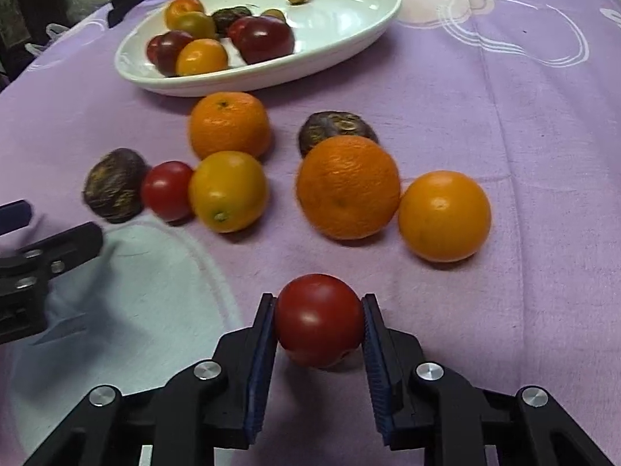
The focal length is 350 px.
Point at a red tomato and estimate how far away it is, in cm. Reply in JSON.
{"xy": [319, 312], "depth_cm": 10.3}
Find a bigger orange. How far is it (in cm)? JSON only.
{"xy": [347, 185], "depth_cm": 13.3}
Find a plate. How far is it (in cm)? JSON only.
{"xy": [351, 6], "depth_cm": 29.7}
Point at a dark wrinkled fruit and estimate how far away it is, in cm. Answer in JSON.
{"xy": [111, 193], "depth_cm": 16.7}
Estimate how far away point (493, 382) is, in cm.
11.1
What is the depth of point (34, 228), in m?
0.19
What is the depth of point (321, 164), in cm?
13.9
